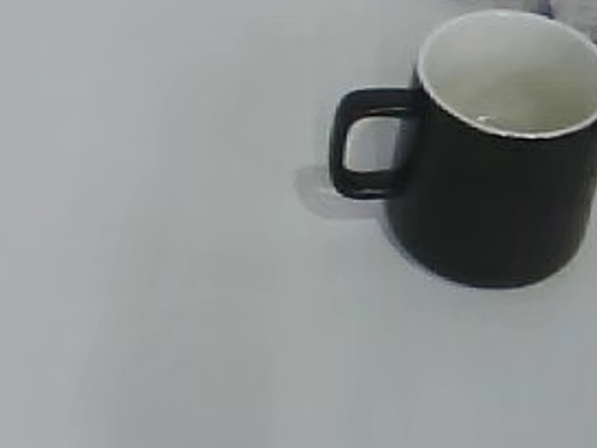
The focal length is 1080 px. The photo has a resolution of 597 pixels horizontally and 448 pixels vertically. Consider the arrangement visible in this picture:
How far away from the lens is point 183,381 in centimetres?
41.6

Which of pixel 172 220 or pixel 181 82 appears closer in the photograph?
pixel 172 220

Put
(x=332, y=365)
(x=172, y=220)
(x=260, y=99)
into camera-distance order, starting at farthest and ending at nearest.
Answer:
(x=260, y=99), (x=172, y=220), (x=332, y=365)

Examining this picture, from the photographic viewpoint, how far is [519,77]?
47.9 cm

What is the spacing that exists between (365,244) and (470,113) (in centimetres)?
7.8

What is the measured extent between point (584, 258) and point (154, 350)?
0.193 m

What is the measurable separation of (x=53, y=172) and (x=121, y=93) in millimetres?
65

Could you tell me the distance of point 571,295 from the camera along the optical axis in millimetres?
457

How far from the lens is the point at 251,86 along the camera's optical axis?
55.2 cm

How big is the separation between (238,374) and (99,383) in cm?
5.3

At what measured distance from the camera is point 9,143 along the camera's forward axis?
1.670ft

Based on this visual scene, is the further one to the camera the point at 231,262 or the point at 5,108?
the point at 5,108

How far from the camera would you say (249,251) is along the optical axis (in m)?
0.467

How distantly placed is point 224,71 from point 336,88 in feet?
0.191

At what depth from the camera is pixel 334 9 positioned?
0.603m

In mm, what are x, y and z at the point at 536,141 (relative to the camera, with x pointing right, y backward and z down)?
(91, -409, -31)

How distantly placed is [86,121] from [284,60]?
0.110m

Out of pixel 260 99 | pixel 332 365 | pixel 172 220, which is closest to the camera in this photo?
pixel 332 365

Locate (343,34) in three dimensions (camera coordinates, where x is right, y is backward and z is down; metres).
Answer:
(0.025, -0.589, -0.103)

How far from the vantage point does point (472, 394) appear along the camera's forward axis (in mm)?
417

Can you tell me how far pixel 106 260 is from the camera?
46.0 centimetres

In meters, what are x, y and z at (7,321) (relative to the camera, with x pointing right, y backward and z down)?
(-0.115, -0.433, 0.039)

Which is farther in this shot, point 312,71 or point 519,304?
point 312,71
